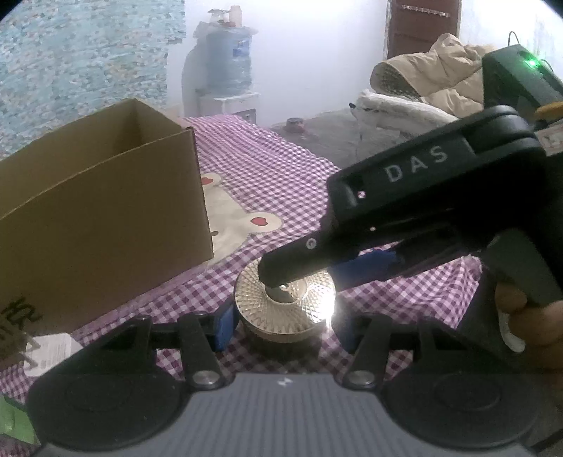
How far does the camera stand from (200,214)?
0.20 m

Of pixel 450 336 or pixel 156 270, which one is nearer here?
pixel 450 336

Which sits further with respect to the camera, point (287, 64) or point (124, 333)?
point (287, 64)

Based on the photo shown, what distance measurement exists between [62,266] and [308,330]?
16.6cm

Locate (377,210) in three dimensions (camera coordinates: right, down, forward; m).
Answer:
(0.029, -0.010, 0.077)

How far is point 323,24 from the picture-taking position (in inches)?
60.06

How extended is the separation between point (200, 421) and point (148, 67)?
4.943 ft

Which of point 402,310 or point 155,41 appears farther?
point 155,41

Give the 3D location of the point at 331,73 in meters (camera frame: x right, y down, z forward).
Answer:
(0.410, -1.427, 1.897)

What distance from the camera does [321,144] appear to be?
165.0cm

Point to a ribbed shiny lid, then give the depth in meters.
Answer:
[282,309], 0.134 meters

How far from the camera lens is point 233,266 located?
22.8cm

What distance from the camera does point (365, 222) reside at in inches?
3.22

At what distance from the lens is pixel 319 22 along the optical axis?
1.49 m

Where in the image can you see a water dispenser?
(225, 70)

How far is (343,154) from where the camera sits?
1557 millimetres

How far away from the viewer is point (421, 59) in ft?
1.70

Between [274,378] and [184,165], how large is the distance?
151mm

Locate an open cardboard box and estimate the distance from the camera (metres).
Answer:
(102, 211), 0.141 metres

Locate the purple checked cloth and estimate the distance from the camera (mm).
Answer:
[282, 176], 346 mm

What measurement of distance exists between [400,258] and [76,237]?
0.712ft
